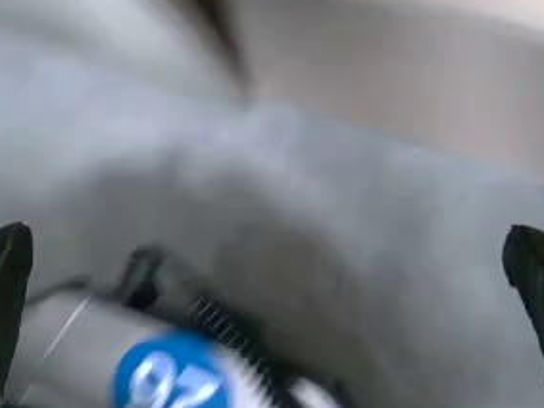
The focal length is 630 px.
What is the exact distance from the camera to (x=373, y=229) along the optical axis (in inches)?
27.70

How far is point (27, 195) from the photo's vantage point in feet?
2.503

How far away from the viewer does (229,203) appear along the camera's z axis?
28.65 inches

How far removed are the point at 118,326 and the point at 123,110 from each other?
0.340 meters

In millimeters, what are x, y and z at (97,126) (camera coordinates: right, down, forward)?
(-212, -93, 754)

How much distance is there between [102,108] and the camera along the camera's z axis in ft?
2.474

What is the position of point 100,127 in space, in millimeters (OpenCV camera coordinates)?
(-207, -91, 753)

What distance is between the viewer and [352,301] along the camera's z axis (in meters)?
0.702

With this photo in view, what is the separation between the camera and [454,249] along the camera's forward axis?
0.689 metres

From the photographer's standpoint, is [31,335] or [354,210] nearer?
[31,335]

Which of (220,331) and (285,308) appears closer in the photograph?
(220,331)

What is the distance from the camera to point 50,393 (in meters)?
0.490

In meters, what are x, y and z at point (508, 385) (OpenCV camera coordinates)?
(0.250, 0.194, 0.670)

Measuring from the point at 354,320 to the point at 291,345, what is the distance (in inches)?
3.05

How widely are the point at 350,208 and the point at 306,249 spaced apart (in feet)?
0.218

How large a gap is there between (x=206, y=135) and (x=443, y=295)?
0.319 meters

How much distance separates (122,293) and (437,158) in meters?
0.376

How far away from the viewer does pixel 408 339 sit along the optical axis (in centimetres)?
69.1

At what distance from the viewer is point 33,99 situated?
30.21 inches

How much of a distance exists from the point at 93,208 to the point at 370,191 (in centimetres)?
32.7
